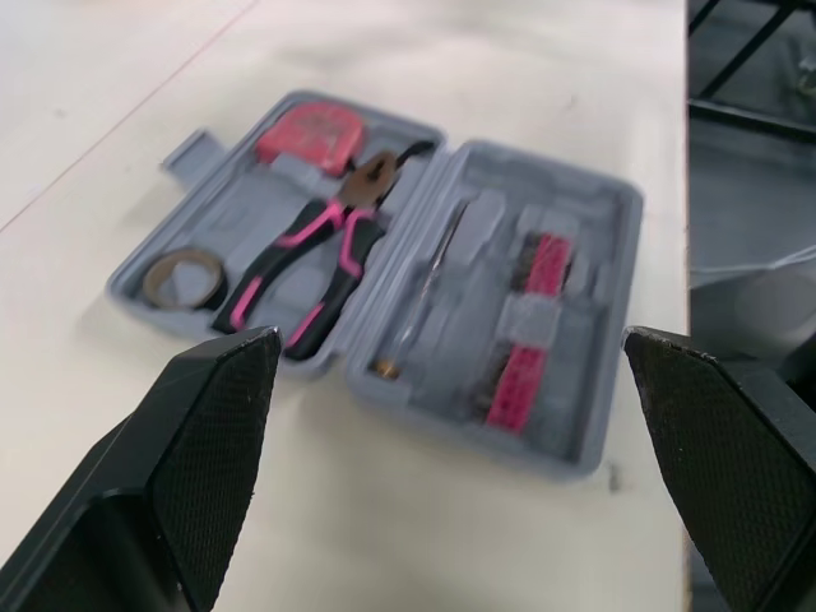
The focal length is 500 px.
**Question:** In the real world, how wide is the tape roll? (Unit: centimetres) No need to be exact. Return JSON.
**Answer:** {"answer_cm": 4}

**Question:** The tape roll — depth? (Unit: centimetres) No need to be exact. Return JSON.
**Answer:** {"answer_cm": 26}

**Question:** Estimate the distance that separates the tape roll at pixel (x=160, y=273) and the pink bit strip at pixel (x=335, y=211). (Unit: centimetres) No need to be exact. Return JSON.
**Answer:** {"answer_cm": 10}

